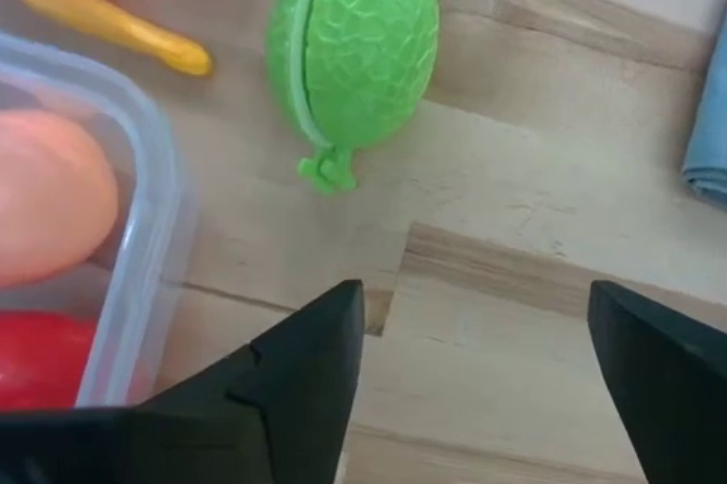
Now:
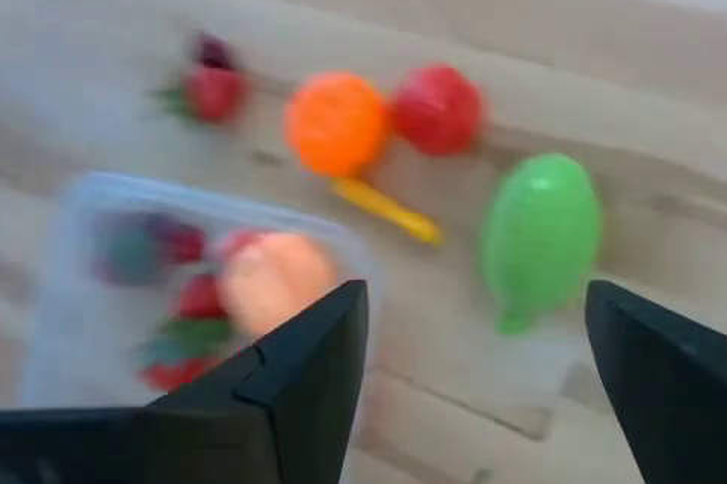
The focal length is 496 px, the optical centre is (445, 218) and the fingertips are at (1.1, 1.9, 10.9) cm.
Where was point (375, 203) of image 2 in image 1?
[103, 18]
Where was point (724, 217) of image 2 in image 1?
[573, 28]
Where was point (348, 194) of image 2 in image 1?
[49, 2]
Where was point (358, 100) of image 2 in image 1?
out of view
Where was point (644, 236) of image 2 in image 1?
[484, 53]
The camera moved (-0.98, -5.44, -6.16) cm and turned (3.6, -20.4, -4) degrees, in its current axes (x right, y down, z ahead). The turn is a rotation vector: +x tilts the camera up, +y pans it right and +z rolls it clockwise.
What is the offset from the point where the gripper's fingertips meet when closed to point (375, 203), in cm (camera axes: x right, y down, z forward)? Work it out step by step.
Same point in image 1: (103, 18)
Lens distortion: small
Corrected for the turn = (103, 18) rotated by (-3.6, 20.4, 4) degrees = (334, 66)
Disparity in y = 66 - 203 = -137 px
Pixels from centre = 66 - 218 = -152 px
Depth = (focal length * move down - pixels from centre * move ahead) / disparity = (496 * (-5.44) - (-152) * (-6.16)) / (-137) = (-2698.24 - 936.32) / (-137) = -3634.56 / (-137) = 26.5 cm
Right of the camera = (x - centre x) * depth / focal length = (375 - 445) * 26.5 / 496 = -3.7 cm
Down from the camera = (y - centre y) * depth / focal length = (203 - 218) * 26.5 / 496 = -0.8 cm
From the fingertips = (right, down, depth) - fingertips = (-3.7, -0.8, 26.5) - (1.1, 1.9, 10.9) = (-4.8, -2.7, 15.6) cm
Would the fingertips close on that exact spot? no
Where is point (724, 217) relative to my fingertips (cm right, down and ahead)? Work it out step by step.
Same point in image 1: (573, 28)
Lens distortion: small
Corrected for the turn = (573, 28) rotated by (-3.6, 20.4, 4) degrees = (800, 50)
Disparity in y = 50 - 217 = -167 px
Pixels from centre = 50 - 218 = -168 px
Depth = (focal length * move down - pixels from centre * move ahead) / disparity = (496 * (-5.44) - (-168) * (-6.16)) / (-167) = (-2698.24 - 1034.88) / (-167) = -3733.12 / (-167) = 22.4 cm
Right of the camera ≈ 12.8 cm
Down from the camera ≈ 0.0 cm
From the fingertips = (right, down, depth) - fingertips = (12.8, 0.0, 22.4) - (1.1, 1.9, 10.9) = (11.7, -1.9, 11.5) cm
Would the fingertips close on that exact spot? no
